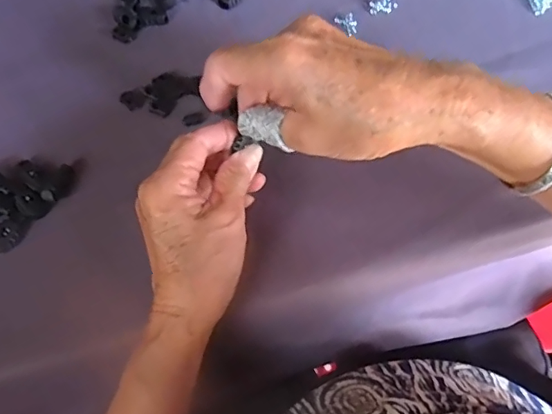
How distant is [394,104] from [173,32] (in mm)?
243

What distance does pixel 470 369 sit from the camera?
360mm

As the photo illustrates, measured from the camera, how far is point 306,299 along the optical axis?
1.191 ft

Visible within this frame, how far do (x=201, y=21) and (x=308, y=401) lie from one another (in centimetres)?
31.3

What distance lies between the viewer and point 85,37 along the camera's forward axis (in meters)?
0.41

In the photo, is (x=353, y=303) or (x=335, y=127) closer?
(x=335, y=127)

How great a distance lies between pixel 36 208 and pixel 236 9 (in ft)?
0.74

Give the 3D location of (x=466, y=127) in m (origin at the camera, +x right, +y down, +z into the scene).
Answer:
(0.093, -0.039, 0.246)

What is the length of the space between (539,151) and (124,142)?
0.27 meters

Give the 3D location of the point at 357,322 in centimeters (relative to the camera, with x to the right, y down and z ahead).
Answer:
(6.3, 9.0, 38.7)

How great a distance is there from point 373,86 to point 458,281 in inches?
8.23

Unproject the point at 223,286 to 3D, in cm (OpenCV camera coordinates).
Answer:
(-3.0, 4.6, 28.9)

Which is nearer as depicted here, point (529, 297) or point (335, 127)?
point (335, 127)

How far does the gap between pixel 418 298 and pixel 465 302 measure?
0.04 metres

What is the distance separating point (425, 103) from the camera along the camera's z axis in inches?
9.62

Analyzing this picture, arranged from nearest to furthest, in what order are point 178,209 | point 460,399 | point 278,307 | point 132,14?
1. point 178,209
2. point 460,399
3. point 278,307
4. point 132,14

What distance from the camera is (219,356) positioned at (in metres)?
0.36

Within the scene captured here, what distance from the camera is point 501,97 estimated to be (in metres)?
0.25

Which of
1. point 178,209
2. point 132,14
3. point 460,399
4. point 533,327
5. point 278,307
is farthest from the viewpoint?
point 533,327

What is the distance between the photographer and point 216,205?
0.29 metres

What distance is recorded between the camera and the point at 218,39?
427 millimetres

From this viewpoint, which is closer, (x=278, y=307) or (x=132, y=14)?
(x=278, y=307)

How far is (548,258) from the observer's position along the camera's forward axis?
1.359 feet
